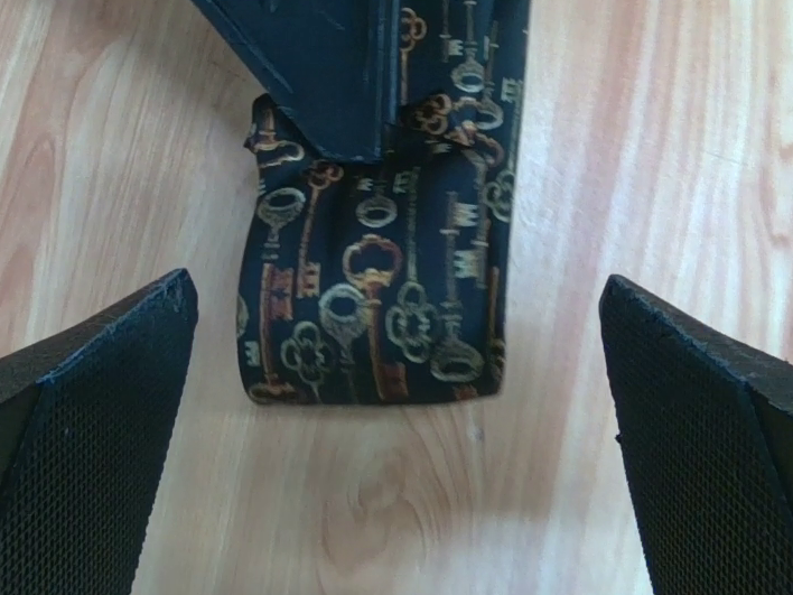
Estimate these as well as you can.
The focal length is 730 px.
the patterned fabric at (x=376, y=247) depth along approach from the jaw tips (cm): 0.6
the patterned fabric L-R distance from jaws (cm; count right as positive): -0.4
